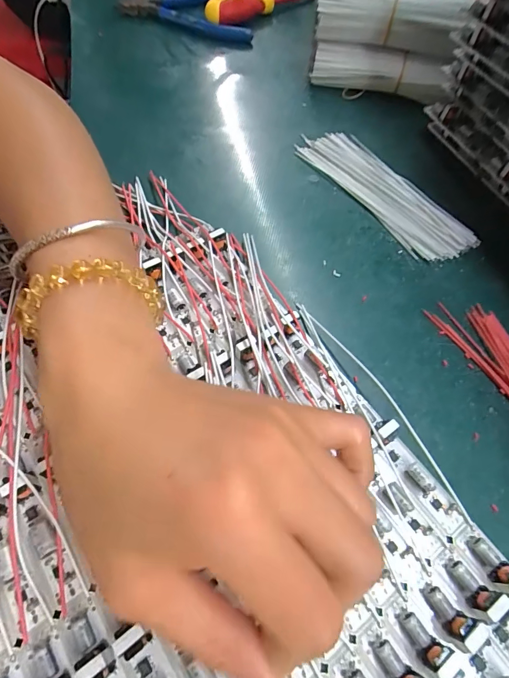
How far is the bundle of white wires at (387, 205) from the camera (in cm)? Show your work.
Edges: (304, 138), (455, 258)
True size ≈ 14.3 cm
Size in the image = √((455 - 304)² + (258 - 138)²) = 193 px
Focal length ≈ 370 px
Distance = focal length × true size / size in the image = 370 × 14.3 / 193 = 27.4 cm
